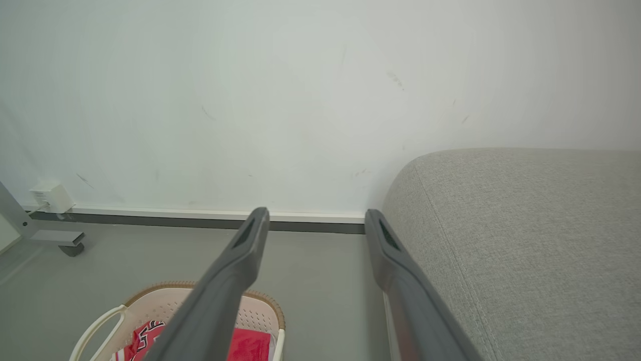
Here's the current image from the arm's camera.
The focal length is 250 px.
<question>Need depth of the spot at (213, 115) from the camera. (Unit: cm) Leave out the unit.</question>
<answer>57.0</answer>
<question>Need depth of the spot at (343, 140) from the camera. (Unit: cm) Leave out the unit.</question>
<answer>57.7</answer>
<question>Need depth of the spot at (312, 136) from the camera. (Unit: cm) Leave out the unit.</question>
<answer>57.8</answer>
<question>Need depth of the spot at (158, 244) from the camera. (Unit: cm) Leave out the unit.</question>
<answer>74.5</answer>
